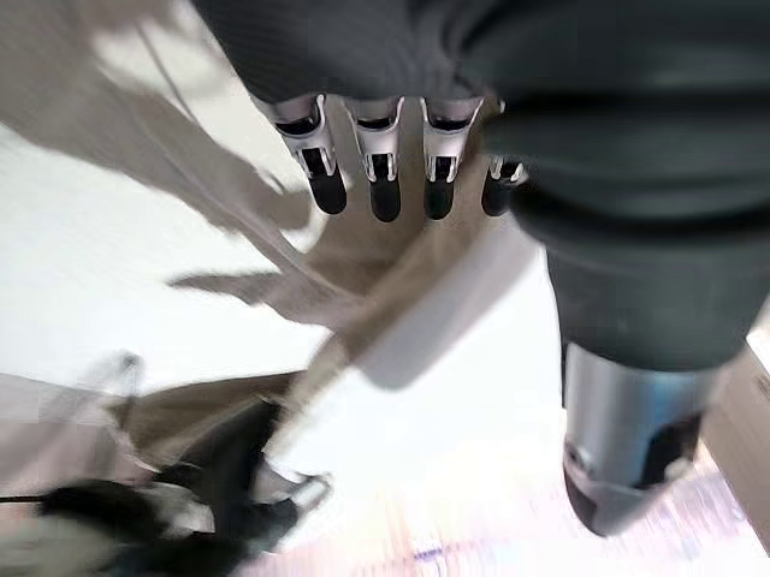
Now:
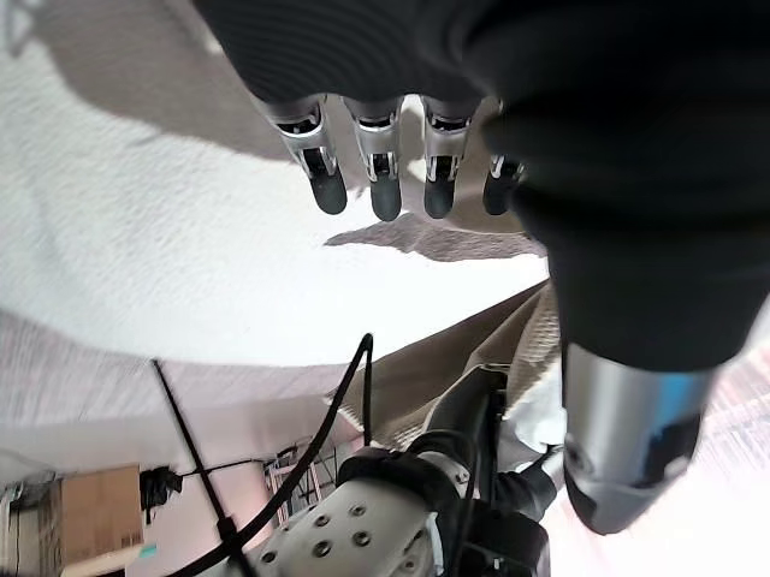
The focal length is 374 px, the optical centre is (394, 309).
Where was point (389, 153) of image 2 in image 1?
on the gripper
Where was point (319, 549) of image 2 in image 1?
out of view
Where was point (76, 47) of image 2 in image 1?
out of view
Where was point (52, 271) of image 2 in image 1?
out of view
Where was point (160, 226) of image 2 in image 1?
out of view
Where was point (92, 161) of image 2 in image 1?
out of view
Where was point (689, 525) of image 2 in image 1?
out of view
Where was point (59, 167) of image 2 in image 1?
out of view
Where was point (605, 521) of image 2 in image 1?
on the gripper
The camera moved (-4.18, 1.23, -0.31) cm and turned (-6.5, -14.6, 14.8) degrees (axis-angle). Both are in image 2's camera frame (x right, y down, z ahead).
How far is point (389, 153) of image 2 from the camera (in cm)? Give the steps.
In image 1: it moves with the camera, so can't triangulate
Estimated depth ≈ 15.4 cm
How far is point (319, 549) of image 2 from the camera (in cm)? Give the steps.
In image 1: out of view, so can't triangulate
Estimated depth ≈ 15.4 cm
